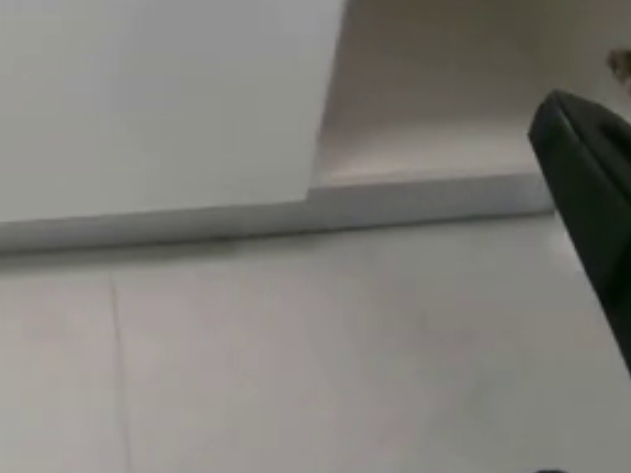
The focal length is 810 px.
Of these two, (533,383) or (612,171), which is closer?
(612,171)

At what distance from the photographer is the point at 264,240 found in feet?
3.155

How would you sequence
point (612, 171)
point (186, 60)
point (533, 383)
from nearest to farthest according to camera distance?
1. point (612, 171)
2. point (186, 60)
3. point (533, 383)

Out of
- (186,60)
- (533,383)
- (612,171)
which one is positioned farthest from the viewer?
(533,383)

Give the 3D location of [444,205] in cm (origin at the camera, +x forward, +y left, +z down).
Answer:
(101.8, -15.2, -3.9)

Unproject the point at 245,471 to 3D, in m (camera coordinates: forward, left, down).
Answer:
(0.798, 0.070, 0.226)

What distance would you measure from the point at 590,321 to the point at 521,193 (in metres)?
0.167

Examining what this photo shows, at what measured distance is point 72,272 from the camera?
889 mm

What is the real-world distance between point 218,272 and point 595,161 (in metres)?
0.823

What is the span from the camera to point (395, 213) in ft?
3.298

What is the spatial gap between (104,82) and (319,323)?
1.195 ft

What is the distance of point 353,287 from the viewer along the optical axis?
0.949m

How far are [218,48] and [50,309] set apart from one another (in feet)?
1.148

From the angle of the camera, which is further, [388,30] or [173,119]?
[388,30]

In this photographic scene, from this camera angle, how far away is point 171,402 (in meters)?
0.824

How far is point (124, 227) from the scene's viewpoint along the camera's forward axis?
904mm

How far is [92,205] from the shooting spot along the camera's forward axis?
0.808 m

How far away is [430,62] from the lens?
1.058 meters

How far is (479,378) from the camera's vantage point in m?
0.912

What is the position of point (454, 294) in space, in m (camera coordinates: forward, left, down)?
(0.968, -0.154, 0.064)

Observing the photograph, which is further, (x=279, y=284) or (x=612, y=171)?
(x=279, y=284)

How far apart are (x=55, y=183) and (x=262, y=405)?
12.17 inches

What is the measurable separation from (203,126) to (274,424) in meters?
0.308
